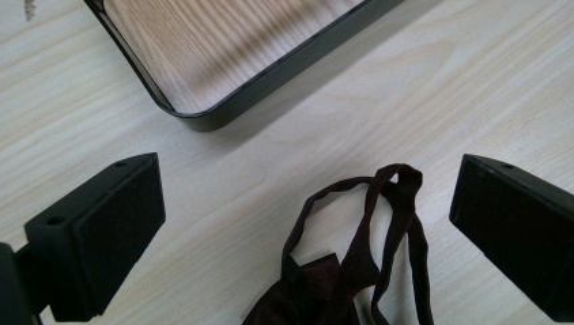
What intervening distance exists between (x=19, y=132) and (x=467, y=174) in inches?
8.16

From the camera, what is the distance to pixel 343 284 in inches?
5.45

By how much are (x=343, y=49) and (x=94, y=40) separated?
13.8cm

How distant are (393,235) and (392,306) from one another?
0.035m

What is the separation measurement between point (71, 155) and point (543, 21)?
27.1 centimetres

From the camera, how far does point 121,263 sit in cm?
7.2

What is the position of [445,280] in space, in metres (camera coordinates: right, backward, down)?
(0.080, -0.148, 0.060)

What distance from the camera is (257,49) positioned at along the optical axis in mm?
154

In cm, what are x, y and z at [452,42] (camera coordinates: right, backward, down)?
(9.3, -16.5, -6.7)

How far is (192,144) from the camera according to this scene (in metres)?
0.155

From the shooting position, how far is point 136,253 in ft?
0.260

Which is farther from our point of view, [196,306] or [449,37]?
[449,37]

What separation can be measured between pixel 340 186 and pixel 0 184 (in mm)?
175

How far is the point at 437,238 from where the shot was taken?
15.1 centimetres

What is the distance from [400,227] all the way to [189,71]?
134 millimetres

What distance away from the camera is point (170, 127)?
0.156 metres

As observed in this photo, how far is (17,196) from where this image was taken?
0.150 m

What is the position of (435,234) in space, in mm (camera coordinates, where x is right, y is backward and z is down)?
(77, -151, 37)

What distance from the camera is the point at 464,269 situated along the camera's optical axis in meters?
0.149
